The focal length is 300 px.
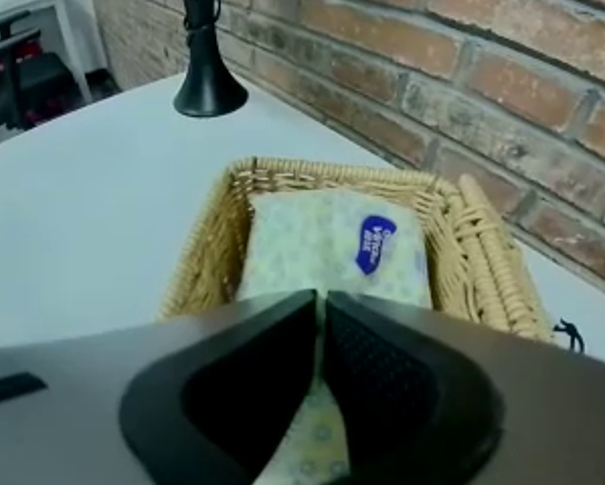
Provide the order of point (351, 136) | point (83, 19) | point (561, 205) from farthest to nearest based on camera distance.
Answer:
point (83, 19) > point (351, 136) > point (561, 205)

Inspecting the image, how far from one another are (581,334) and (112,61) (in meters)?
2.35

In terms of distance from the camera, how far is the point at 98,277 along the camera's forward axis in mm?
217

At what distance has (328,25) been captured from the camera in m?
0.32

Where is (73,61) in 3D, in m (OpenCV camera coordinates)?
(-1.393, -0.953, 1.370)

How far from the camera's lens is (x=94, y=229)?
0.24m

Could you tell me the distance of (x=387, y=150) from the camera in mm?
380

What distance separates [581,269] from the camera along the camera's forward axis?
0.27m

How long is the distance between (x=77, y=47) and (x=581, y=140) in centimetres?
259.7

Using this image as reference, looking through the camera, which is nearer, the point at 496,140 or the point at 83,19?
the point at 496,140

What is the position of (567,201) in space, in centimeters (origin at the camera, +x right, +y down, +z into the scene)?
(26.1, -2.4, 24.3)

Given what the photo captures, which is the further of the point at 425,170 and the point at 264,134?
the point at 425,170

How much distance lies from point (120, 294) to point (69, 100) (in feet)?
6.71

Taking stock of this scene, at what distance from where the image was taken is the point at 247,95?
1.197 feet

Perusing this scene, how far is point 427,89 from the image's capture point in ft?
0.93

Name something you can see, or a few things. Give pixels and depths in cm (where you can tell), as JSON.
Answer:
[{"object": "tissue pack", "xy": [338, 241]}, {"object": "wicker basket", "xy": [498, 241], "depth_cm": 12.4}]

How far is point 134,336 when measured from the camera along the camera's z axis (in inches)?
3.14

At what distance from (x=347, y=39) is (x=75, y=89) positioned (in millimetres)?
1984
